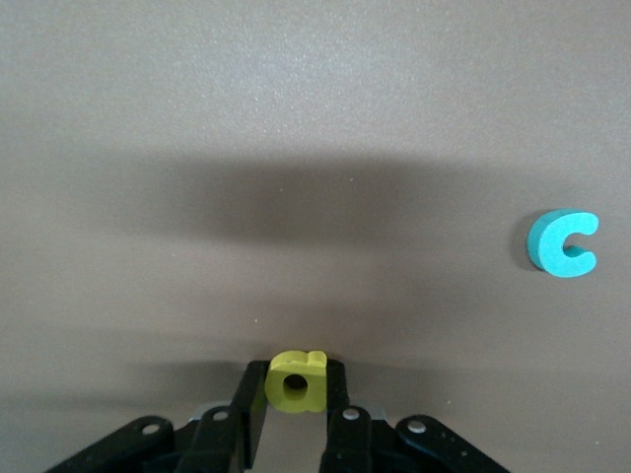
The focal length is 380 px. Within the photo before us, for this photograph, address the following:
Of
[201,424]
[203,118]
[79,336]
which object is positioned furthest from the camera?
[79,336]

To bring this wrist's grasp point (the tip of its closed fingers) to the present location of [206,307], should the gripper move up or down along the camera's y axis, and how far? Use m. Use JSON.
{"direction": "up", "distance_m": 0.035}

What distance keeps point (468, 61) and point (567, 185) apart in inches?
2.34

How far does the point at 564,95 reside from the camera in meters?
0.13

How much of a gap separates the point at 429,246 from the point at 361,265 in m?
0.03

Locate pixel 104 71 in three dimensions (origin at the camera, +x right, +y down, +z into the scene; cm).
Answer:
(-7.4, -5.8, 13.0)

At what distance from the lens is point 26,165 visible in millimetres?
137

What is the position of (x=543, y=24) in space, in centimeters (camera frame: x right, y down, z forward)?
(7.6, -7.3, 12.8)

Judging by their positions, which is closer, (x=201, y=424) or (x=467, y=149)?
(x=201, y=424)

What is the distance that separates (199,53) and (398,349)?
0.13 m

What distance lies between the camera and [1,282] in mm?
148

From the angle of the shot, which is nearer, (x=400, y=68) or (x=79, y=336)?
(x=400, y=68)

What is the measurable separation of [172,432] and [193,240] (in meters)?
0.07

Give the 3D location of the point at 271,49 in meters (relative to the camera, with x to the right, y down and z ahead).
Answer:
(-0.016, -0.065, 0.129)

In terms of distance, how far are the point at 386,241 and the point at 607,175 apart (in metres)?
0.09

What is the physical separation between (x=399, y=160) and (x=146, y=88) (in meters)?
0.09

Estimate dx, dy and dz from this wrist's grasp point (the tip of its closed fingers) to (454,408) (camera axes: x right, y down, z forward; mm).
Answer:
(69, 11, 1)

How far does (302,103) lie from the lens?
13.3 cm

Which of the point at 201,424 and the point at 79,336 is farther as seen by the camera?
the point at 79,336

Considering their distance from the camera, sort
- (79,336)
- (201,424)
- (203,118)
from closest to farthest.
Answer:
(201,424), (203,118), (79,336)

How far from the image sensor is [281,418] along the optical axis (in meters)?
0.17

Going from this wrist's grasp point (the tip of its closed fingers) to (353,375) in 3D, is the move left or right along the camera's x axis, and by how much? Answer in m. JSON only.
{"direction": "right", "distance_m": 0.025}

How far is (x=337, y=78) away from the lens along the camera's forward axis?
5.17 inches

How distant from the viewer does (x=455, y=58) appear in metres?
0.13

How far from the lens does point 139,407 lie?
163mm

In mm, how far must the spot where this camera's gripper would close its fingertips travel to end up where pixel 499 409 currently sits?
90

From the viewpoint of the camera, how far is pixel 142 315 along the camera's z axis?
0.15 meters
